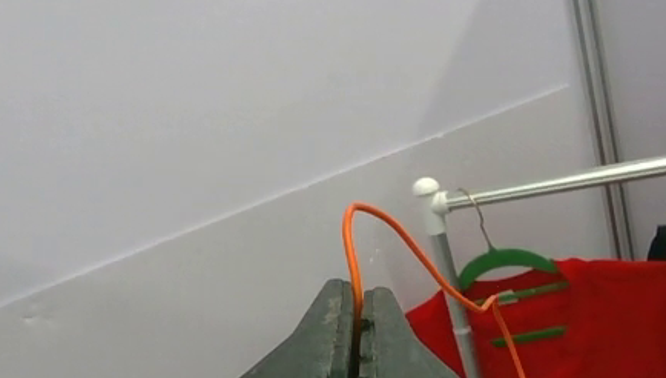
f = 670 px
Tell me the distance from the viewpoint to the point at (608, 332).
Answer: 73.3 centimeters
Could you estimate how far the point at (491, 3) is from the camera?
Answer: 94.7 centimeters
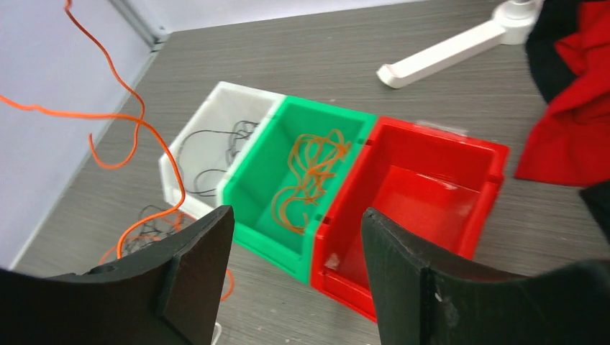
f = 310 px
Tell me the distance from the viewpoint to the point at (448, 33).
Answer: 44.7 centimeters
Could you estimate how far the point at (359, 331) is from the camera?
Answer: 29.9 centimeters
